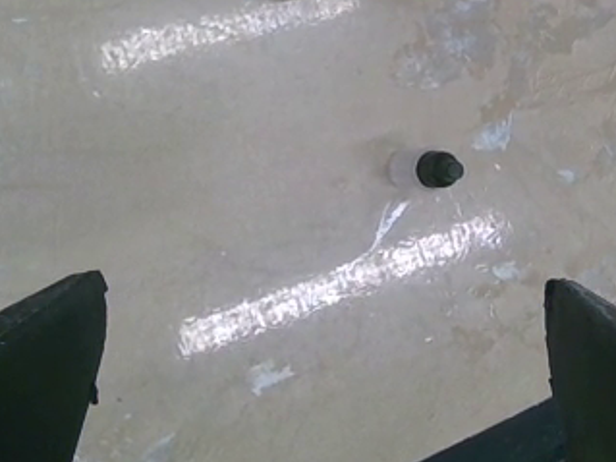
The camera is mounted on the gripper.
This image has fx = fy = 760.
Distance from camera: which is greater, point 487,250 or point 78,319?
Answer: point 487,250
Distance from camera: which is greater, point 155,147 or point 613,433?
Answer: point 155,147
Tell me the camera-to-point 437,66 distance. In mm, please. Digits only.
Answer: 362
